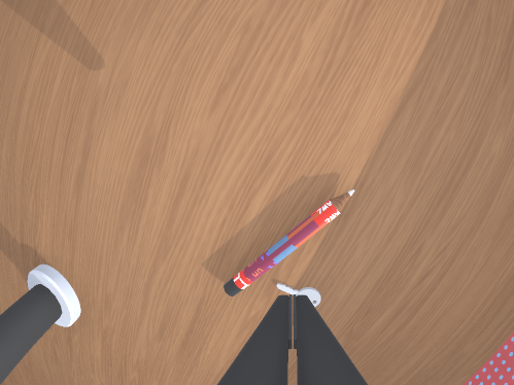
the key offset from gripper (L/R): 0.013m right
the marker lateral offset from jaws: 0.004m left
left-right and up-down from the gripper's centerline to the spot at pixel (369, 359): 0.092m right and 0.160m down
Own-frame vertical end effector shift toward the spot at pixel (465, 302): Down
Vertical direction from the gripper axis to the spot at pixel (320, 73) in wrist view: Up
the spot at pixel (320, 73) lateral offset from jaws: 0.021m right
